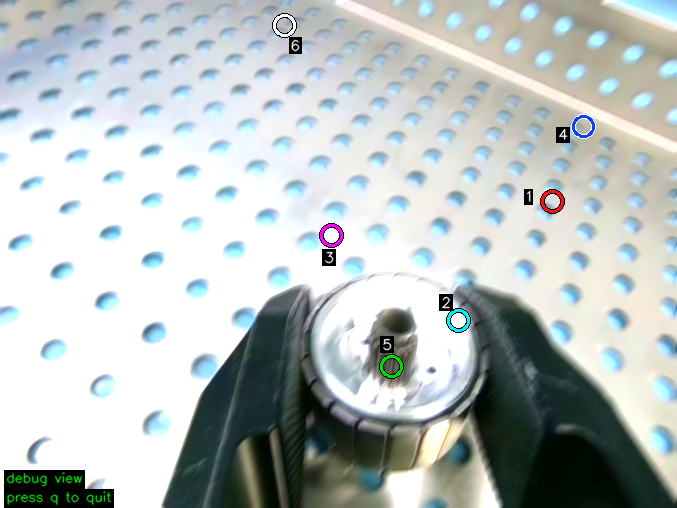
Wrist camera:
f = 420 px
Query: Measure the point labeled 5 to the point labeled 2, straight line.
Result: 1.7 cm.
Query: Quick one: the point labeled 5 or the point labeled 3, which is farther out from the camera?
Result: The point labeled 3.
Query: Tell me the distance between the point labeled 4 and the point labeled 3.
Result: 14.4 cm.
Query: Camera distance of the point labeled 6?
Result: 21.2 cm.
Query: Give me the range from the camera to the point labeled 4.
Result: 19.9 cm.
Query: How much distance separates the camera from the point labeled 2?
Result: 8.4 cm.
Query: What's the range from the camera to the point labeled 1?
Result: 16.6 cm.
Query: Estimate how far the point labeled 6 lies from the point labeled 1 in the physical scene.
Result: 15.5 cm.
